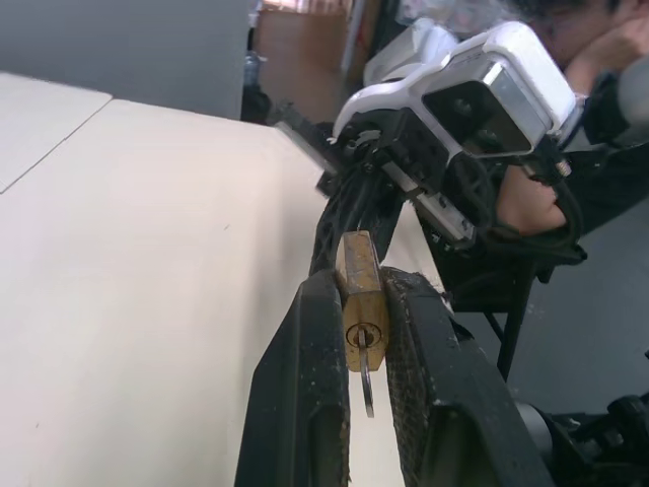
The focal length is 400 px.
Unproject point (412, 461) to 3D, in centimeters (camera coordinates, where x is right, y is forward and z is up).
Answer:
(1.5, 6.7, -3.7)

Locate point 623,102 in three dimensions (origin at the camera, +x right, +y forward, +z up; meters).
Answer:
(0.195, 0.258, 0.093)

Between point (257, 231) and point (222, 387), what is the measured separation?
0.151 meters

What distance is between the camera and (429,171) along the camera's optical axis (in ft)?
0.600

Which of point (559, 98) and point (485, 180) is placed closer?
point (559, 98)

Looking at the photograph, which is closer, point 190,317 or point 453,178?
point 453,178

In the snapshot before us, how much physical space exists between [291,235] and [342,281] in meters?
0.261

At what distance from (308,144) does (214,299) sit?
14.3 cm

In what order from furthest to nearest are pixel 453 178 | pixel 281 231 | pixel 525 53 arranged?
pixel 281 231 → pixel 453 178 → pixel 525 53

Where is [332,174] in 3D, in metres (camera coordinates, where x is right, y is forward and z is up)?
(0.004, 0.199, 0.035)

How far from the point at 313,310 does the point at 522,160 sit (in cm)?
15.8

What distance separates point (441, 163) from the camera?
0.609ft

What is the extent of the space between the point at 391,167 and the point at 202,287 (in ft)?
0.558

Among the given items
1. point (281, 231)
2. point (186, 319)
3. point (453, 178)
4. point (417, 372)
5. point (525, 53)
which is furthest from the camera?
point (281, 231)

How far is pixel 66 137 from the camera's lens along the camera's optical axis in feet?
1.359

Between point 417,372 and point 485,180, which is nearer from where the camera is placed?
point 417,372

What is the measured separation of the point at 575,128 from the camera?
11.04 inches

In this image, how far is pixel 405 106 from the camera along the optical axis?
0.584 feet

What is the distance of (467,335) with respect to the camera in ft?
0.232

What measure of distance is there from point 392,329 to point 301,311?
21 millimetres

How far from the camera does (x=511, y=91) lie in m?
0.146

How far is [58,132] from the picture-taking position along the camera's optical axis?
41.8 cm

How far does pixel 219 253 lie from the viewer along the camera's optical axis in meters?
0.318
